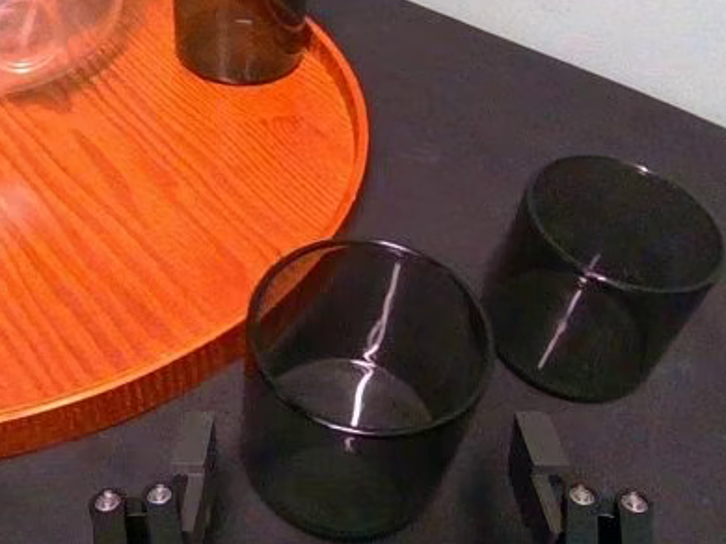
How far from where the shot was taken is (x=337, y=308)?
239mm

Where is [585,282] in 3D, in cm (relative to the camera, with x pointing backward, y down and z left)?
(-22.5, 0.3, -6.7)

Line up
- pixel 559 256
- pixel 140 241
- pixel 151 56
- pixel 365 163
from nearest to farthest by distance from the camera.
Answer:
pixel 559 256 < pixel 140 241 < pixel 365 163 < pixel 151 56

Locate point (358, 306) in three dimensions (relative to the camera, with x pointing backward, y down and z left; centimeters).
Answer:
(-23.8, 1.1, 0.2)

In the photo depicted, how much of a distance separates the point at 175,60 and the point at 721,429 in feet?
0.966

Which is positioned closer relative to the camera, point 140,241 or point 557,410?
point 557,410

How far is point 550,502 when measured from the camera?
0.159 meters

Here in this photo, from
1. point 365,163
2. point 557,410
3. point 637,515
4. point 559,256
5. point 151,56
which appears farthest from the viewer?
point 151,56

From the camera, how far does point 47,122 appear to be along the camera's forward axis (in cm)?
32.1

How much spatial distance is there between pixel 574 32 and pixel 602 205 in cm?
19.2

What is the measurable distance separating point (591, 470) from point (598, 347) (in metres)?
0.039

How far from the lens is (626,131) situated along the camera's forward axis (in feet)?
1.257

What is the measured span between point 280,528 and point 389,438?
5.9cm

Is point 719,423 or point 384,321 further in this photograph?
point 719,423

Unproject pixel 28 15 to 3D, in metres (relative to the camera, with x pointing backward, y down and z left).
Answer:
(-0.296, -0.108, 0.141)

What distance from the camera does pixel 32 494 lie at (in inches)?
8.21

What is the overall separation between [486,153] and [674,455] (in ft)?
0.531

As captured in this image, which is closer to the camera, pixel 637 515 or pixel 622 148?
pixel 637 515

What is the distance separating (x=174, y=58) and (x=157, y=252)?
141mm

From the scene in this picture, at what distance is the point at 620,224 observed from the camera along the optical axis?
0.910 feet

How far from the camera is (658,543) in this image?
8.92 inches

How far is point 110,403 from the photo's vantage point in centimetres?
22.0

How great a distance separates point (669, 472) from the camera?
0.802 feet
